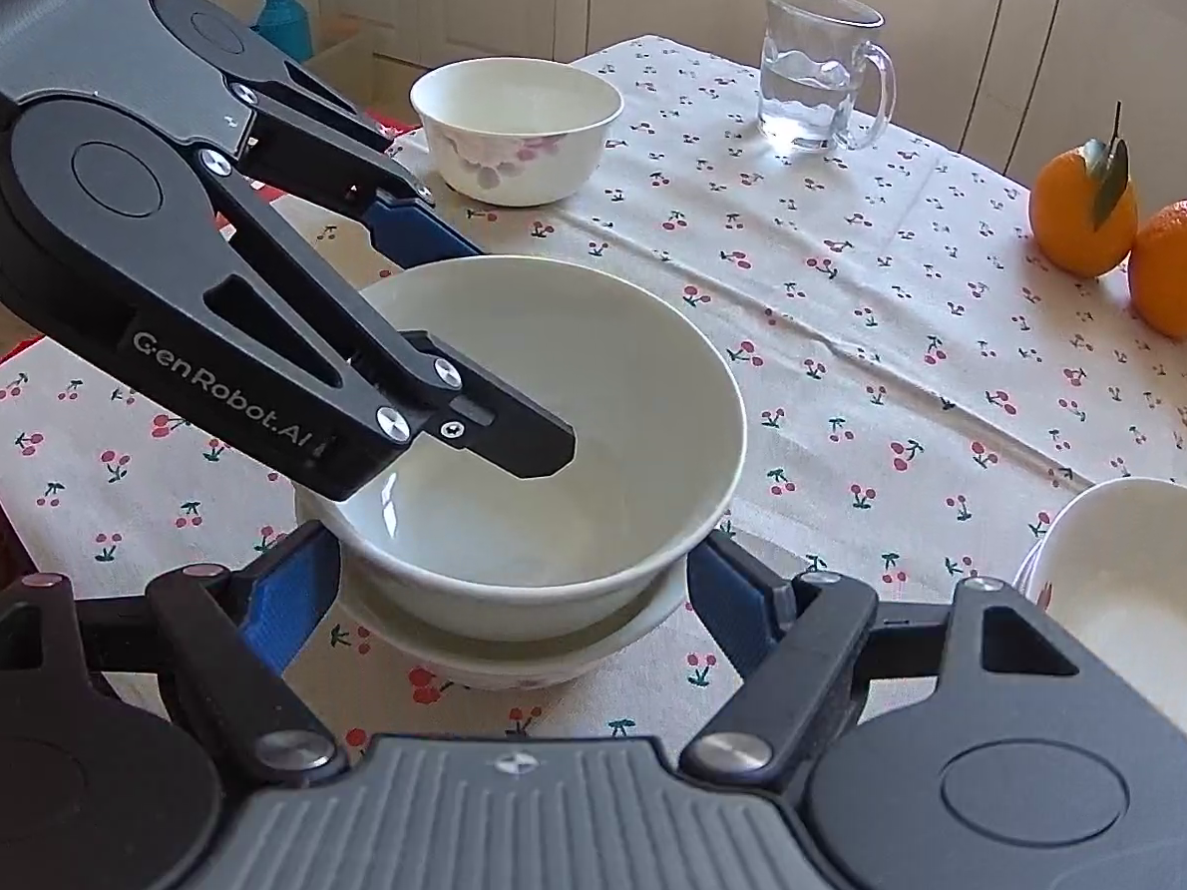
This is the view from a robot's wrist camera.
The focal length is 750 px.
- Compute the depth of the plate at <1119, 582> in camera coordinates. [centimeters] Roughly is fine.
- About 20 centimeters.
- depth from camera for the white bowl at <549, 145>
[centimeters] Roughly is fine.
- Its depth is about 34 centimeters.
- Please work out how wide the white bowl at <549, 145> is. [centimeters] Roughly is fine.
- 9 centimeters, roughly.
